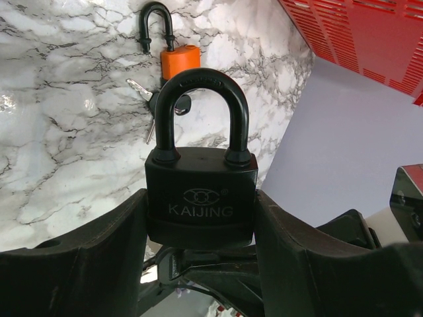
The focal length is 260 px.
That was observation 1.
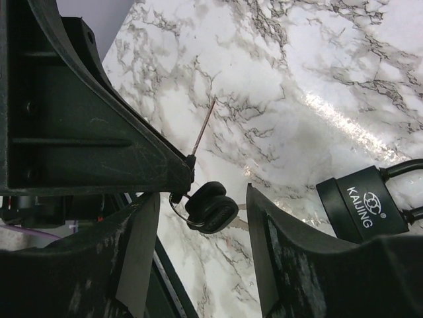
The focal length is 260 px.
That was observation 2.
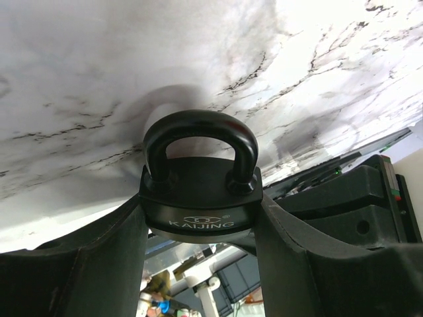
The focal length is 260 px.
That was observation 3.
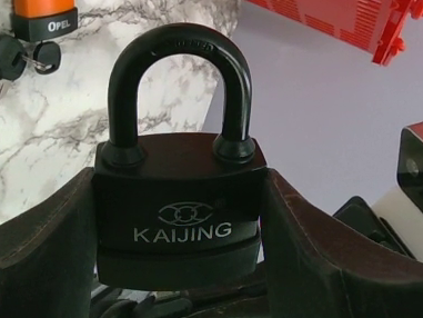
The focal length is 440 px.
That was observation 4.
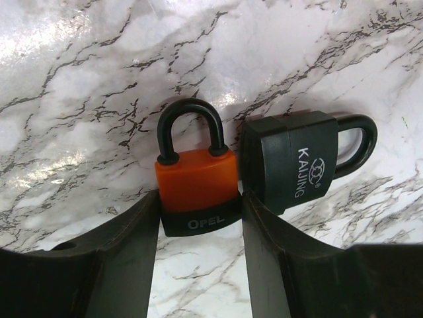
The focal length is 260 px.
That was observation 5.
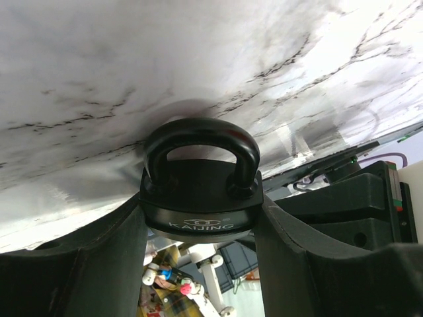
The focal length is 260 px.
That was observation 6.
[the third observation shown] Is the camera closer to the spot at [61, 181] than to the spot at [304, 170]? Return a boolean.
True

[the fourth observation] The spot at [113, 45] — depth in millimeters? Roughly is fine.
398 mm.

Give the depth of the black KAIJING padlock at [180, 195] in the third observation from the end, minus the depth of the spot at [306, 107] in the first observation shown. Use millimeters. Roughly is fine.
-554 mm.

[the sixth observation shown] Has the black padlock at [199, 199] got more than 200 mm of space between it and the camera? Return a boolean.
False

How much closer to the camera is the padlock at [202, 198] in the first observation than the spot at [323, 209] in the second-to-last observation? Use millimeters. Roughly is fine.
79 mm.

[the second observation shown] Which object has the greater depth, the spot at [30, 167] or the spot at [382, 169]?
The spot at [382, 169].

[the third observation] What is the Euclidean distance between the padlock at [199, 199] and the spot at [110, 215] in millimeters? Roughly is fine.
36 mm.

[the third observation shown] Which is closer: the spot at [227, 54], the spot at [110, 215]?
The spot at [227, 54].

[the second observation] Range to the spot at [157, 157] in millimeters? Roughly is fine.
126 mm.

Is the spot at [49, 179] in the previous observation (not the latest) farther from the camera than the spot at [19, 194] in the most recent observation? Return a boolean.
True

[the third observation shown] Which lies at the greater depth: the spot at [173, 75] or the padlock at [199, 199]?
The padlock at [199, 199].

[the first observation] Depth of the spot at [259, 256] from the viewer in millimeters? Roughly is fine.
115 mm.

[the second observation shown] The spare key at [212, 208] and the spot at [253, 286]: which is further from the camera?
The spot at [253, 286].

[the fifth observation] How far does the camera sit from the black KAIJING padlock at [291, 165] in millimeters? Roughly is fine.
132 mm.

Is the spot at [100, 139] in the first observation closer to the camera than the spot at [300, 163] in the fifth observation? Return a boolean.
False

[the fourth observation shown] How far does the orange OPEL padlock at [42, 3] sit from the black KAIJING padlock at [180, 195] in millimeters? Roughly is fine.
204 mm.

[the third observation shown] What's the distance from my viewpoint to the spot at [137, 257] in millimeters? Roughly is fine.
111 mm.

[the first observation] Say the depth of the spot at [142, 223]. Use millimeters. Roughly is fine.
120 mm.

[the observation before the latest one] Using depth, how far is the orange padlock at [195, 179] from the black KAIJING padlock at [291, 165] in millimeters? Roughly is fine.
49 mm.

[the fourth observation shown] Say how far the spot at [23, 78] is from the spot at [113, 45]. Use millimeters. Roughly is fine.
111 mm.

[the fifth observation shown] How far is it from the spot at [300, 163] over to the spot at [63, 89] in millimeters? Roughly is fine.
118 mm.

